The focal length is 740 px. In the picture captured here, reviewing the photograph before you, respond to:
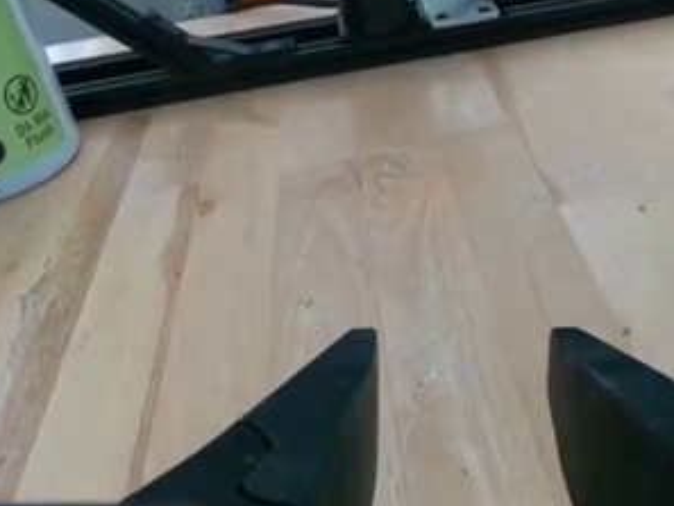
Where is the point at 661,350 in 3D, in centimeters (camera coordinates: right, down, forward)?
(12.3, 3.7, 27.0)

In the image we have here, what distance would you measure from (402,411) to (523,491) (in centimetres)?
5.4

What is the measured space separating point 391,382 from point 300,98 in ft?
0.92

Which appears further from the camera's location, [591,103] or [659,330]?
[591,103]

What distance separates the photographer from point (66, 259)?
400 mm

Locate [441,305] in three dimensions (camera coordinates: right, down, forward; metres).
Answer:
(0.045, 0.022, 0.315)

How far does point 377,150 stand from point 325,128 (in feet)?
0.16

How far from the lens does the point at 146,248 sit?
1.291ft

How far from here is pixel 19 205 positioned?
45.9 centimetres

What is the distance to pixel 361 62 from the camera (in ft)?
1.73

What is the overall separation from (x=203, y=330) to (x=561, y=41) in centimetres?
34.0

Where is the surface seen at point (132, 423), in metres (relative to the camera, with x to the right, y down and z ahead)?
(-0.079, 0.066, 0.294)

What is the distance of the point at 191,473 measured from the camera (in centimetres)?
6.5

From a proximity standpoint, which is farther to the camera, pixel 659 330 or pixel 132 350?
pixel 132 350

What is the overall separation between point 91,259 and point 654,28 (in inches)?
16.01

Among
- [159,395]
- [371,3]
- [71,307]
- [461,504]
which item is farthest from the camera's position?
[371,3]

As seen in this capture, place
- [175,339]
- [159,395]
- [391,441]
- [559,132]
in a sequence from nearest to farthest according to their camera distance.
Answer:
1. [391,441]
2. [159,395]
3. [175,339]
4. [559,132]

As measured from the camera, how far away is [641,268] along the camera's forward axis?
308 mm

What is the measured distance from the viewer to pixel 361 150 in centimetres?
43.7

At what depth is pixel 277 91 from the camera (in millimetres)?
526

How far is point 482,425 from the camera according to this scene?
10.21 inches

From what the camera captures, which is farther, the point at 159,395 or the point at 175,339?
the point at 175,339

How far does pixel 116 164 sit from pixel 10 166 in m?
0.06
